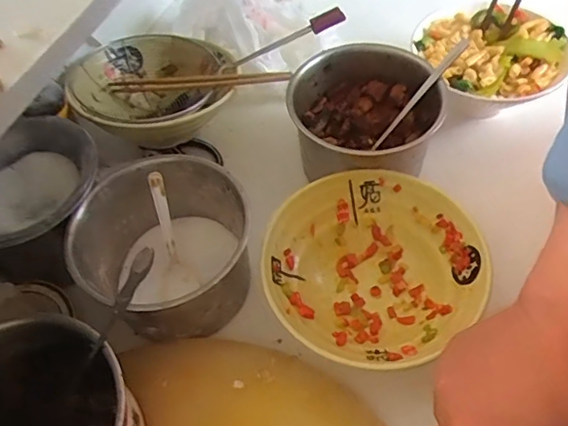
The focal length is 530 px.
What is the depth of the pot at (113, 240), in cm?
49.2
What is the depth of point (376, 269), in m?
0.46
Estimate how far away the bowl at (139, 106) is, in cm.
63.1
